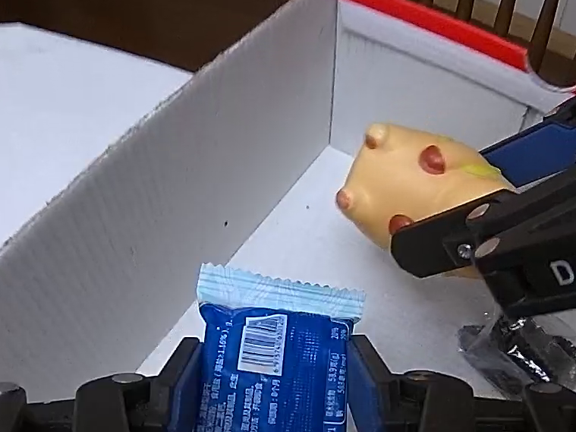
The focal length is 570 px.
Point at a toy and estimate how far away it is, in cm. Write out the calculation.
Pixel: (407, 173)
Edges: (339, 207), (464, 144)
Span in the image = √((464 - 339)² + (207 - 144)²) = 140 px
Actual span ≈ 5.0 cm
Distance from the camera = focal length × actual span / span in the image = 570 × 5.0 / 140 = 20.4 cm
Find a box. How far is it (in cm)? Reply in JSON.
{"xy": [234, 170], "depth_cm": 24.6}
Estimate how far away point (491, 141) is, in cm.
25.3
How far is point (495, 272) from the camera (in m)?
0.12
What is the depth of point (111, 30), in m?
1.80
